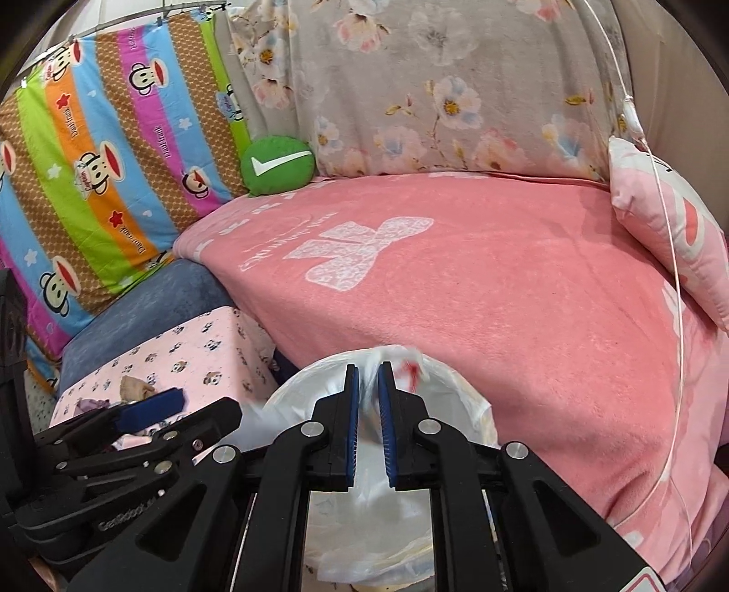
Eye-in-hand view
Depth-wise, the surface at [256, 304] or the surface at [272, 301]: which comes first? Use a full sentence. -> Measured from the camera, the closer of the surface at [256, 304] and the surface at [272, 301] is the surface at [272, 301].
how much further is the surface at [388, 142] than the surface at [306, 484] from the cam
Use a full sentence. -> Along the optical axis, the surface at [388, 142] is offset behind the surface at [306, 484] by 81.4 cm.
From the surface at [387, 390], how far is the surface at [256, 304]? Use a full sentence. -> As the crow flies, the surface at [387, 390] to the surface at [256, 304] is 53.6 cm.
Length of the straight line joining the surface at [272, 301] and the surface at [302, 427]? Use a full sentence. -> In the real scene, the surface at [272, 301] and the surface at [302, 427] are separated by 44.5 cm, point to point.
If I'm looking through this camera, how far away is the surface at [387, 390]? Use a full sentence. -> The surface at [387, 390] appears at a camera distance of 10.1 cm.
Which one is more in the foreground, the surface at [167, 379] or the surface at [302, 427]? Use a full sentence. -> Of the surface at [167, 379] and the surface at [302, 427], the shallower in depth is the surface at [302, 427].
